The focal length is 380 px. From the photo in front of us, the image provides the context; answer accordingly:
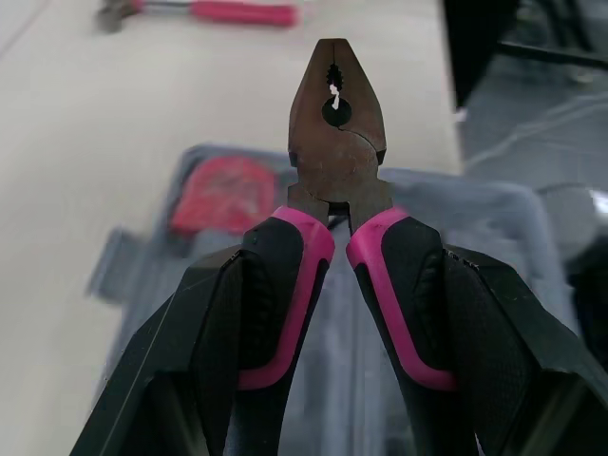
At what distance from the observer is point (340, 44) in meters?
0.12

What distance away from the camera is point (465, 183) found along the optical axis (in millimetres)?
252

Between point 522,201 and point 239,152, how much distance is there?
0.20 metres

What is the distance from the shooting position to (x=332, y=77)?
119 millimetres

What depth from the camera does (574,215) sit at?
1.085ft

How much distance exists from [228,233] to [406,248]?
15.6 cm

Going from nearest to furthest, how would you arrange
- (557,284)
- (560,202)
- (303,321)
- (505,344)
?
1. (505,344)
2. (303,321)
3. (557,284)
4. (560,202)

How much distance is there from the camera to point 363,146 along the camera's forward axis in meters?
0.11

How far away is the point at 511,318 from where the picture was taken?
6.0 cm

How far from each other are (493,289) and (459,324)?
0.01 metres

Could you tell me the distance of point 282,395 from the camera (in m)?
0.08

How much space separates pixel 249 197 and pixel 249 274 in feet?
0.51

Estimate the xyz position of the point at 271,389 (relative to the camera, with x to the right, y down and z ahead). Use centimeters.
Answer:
(-0.7, 3.3, 7.5)

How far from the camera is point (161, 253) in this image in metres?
0.22

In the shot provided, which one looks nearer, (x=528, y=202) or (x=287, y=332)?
(x=287, y=332)

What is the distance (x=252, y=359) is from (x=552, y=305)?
0.21m

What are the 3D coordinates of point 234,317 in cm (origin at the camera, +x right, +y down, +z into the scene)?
(-1.4, 1.8, 7.6)

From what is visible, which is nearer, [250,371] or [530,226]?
[250,371]

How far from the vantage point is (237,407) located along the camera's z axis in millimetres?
74

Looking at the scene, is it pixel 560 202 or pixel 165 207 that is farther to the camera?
pixel 560 202

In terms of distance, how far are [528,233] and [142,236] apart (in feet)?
0.84

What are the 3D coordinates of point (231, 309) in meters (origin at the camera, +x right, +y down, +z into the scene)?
(-0.014, 0.016, 0.074)

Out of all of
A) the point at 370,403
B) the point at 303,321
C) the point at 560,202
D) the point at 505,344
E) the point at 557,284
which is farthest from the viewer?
the point at 560,202
